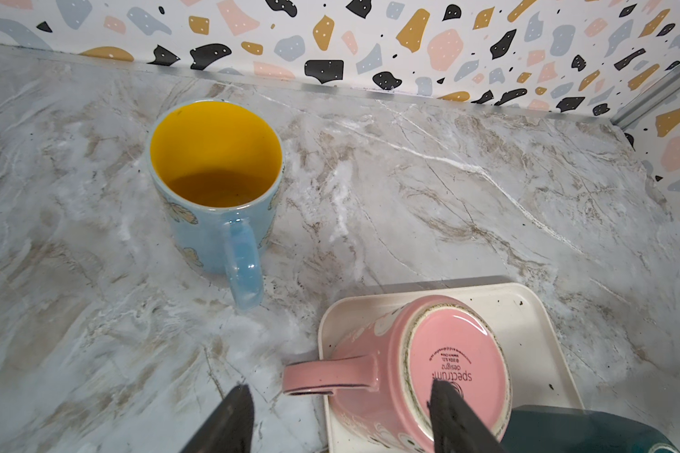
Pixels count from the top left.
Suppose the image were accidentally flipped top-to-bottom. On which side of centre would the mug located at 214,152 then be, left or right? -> Left.
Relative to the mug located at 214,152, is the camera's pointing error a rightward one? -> Yes.
